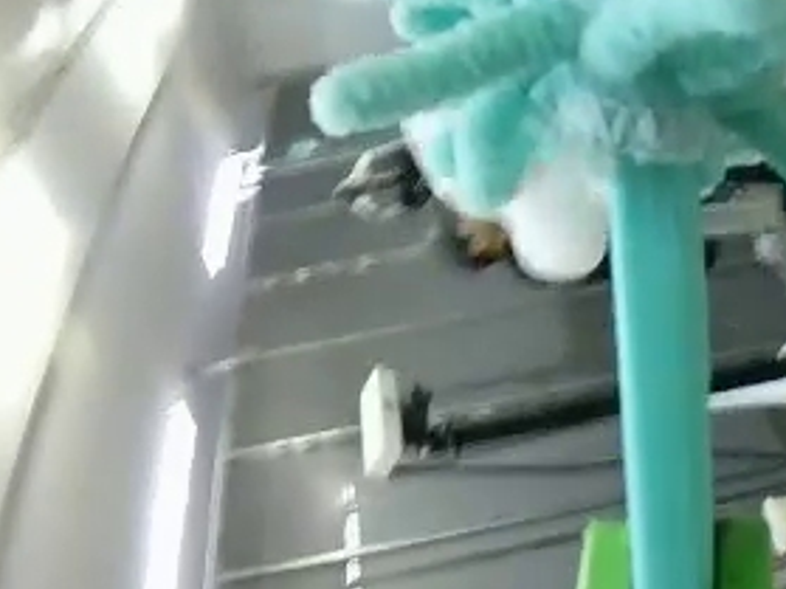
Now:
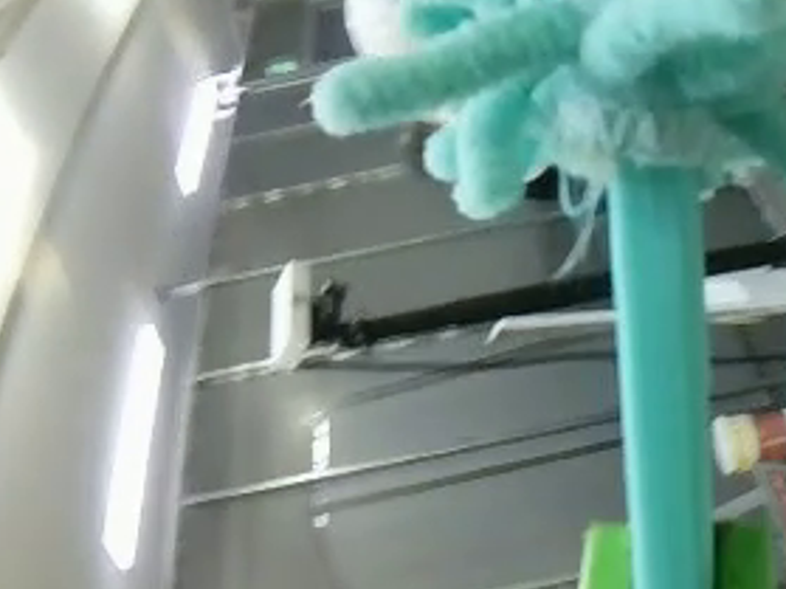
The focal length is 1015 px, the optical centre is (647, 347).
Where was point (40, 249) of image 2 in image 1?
[71, 326]
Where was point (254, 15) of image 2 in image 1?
[276, 95]
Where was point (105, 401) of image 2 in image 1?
[138, 480]
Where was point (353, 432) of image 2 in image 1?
[391, 511]
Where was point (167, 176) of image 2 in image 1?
[194, 254]
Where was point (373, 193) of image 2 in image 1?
[401, 270]
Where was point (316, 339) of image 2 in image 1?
[408, 445]
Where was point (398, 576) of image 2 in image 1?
out of view
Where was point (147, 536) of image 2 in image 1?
out of view
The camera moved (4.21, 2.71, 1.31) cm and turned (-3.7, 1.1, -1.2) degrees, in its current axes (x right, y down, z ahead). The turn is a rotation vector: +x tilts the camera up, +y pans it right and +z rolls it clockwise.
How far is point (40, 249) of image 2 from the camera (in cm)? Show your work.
Same point in image 1: (71, 326)
Lens distortion: too large to triangulate
Depth by eye ≈ 271.1 cm
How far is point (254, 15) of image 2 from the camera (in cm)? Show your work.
Same point in image 1: (276, 95)
Lens distortion: too large to triangulate
Depth by eye ≈ 587.3 cm
